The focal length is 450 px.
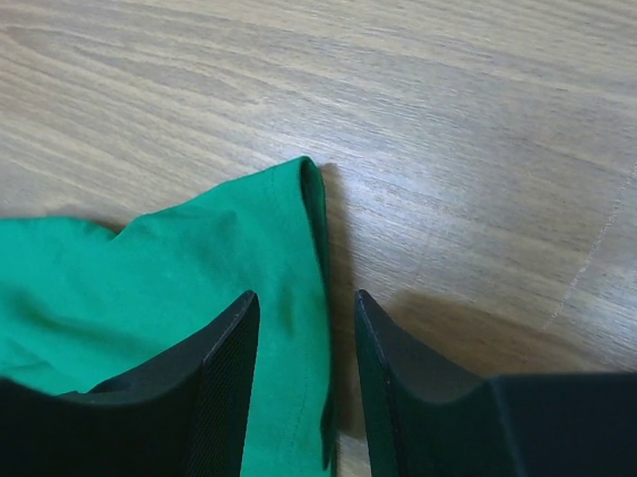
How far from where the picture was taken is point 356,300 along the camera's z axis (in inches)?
5.36

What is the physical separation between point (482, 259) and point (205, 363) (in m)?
0.101

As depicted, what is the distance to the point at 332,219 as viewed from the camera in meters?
0.176

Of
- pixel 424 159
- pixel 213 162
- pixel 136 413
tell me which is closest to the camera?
pixel 136 413

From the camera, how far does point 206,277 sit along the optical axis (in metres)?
0.198

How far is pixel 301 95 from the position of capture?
182mm

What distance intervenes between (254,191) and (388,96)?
0.215ft

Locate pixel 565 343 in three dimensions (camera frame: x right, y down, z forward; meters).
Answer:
(0.078, 0.033, 0.137)

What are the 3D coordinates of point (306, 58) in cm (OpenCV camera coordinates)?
(-0.5, -7.3, 18.1)

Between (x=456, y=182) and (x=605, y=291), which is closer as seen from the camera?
(x=605, y=291)

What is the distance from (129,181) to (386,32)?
0.148m

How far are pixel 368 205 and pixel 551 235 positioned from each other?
0.208 feet

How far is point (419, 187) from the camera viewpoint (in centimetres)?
15.9

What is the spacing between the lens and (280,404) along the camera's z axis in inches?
7.22

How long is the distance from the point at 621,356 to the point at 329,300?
0.097 m

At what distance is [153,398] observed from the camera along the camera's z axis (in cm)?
6.3

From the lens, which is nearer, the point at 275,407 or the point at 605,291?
the point at 605,291

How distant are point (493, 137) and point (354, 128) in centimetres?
5.1

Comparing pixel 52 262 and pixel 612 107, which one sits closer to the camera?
pixel 612 107

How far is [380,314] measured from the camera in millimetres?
119

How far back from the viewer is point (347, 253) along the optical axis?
0.566ft

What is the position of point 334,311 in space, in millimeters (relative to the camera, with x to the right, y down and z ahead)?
(6, 29, 176)

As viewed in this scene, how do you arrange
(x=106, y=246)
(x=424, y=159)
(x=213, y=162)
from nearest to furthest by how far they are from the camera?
(x=424, y=159) < (x=213, y=162) < (x=106, y=246)
